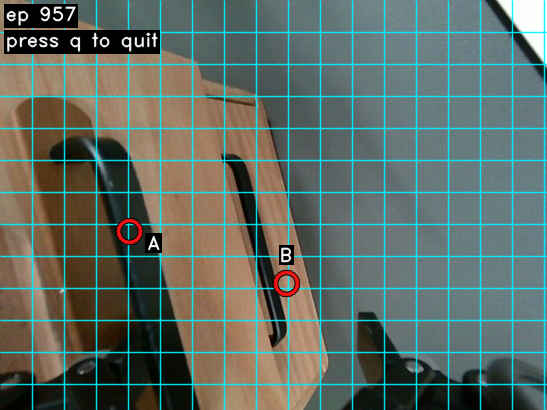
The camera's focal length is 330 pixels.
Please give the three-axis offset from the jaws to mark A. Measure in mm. left by 37 millimetres, up by 51 millimetres and back by 45 millimetres
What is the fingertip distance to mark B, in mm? 186 millimetres
